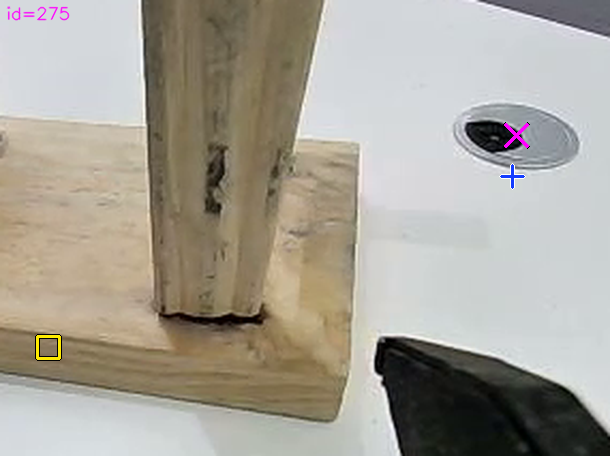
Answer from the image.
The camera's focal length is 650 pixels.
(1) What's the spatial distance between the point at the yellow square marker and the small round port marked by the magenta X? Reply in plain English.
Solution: Just about 26.3 centimeters.
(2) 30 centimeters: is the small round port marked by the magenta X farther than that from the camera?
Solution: yes
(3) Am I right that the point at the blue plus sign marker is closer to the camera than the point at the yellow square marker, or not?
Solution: no
